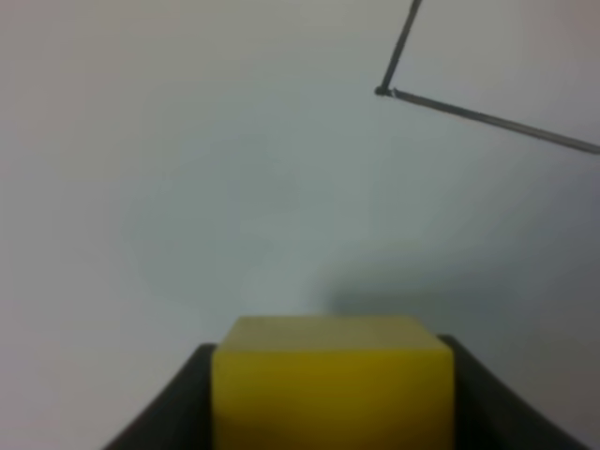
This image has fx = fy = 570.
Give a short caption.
Yellow block held above a pale surface

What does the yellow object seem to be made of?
It looks like plastic or painted wood, but the blur makes it hard to be sure.

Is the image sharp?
No, it is soft and somewhat blurry overall.

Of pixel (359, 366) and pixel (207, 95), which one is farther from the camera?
pixel (207, 95)

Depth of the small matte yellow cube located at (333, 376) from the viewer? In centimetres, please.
9.2

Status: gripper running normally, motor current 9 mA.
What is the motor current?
9 mA

